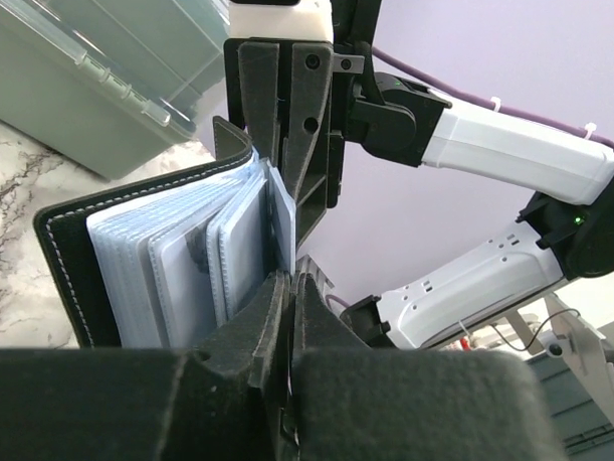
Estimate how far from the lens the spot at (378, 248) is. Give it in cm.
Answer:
77.8cm
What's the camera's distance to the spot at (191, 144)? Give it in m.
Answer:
0.651m
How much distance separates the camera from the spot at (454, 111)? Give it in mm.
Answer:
312mm
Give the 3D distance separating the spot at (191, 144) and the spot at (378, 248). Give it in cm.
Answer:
39.7cm
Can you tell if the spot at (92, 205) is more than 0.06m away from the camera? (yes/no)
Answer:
Yes
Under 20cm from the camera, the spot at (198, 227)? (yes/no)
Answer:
Yes
